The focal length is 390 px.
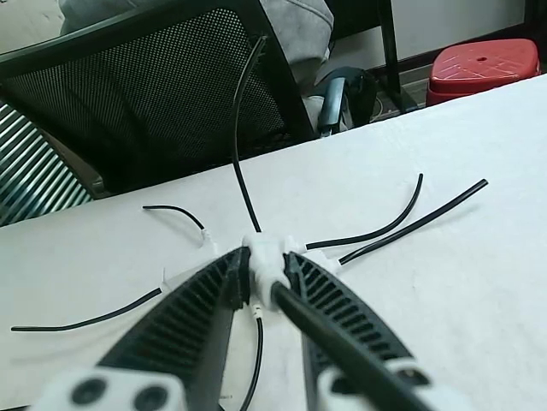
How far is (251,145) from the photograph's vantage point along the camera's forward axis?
0.646m

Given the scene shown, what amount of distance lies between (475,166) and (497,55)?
0.818 meters

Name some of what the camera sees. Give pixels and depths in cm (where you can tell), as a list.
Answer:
- black mesh office chair [172,95]
- red plastic stool [483,64]: 95.8 cm
- pale wall [453,17]: 149.1 cm

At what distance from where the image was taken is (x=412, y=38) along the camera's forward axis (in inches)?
60.93

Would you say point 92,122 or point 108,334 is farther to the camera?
point 92,122

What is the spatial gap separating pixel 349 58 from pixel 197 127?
1181 millimetres

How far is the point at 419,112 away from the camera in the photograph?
41.8 cm

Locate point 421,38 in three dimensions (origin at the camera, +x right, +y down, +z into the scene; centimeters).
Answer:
(60.6, -64.0, 154.7)

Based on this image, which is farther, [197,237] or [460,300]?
[197,237]

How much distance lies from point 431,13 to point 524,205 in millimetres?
1461

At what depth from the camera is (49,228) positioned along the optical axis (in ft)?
1.637

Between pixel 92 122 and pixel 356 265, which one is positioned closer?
pixel 356 265

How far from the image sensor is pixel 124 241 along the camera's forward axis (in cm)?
42.1

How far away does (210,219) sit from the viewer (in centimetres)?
39.8

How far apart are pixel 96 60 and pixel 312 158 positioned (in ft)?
1.031

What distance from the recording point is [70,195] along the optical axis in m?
1.043

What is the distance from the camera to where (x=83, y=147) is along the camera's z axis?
2.191ft

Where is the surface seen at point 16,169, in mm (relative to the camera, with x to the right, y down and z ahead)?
(-585, -71, 903)
